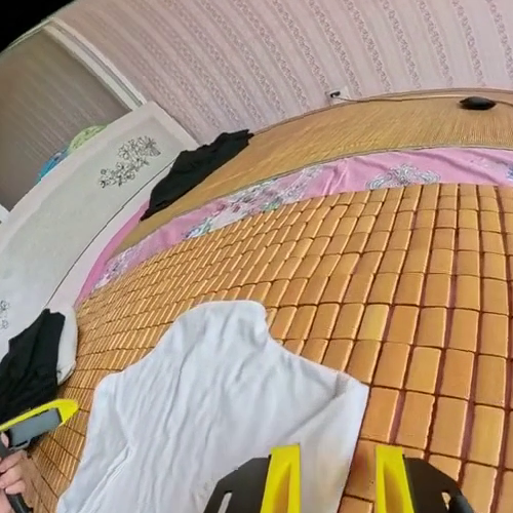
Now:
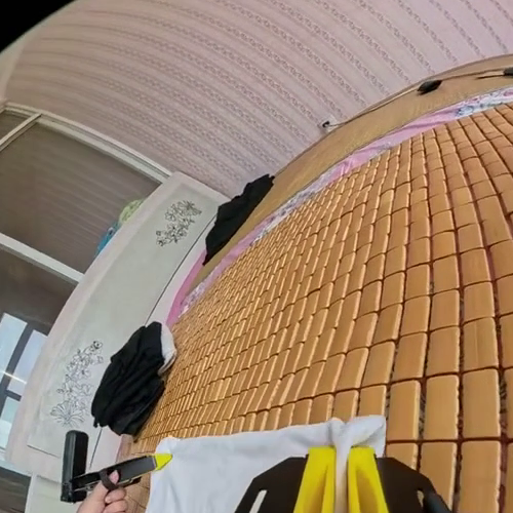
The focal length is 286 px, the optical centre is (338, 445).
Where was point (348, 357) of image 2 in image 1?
out of view
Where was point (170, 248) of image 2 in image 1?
[111, 193]
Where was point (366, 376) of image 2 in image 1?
out of view
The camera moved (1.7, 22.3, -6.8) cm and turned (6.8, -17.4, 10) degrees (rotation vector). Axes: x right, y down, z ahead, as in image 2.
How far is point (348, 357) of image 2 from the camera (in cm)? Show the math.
Match in image 1: out of view, so can't triangulate
Estimated depth ≈ 21.1 cm
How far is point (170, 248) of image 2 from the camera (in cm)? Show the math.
Match in image 1: (111, 193)
Lens distortion: too large to triangulate
Estimated depth ≈ 113.3 cm
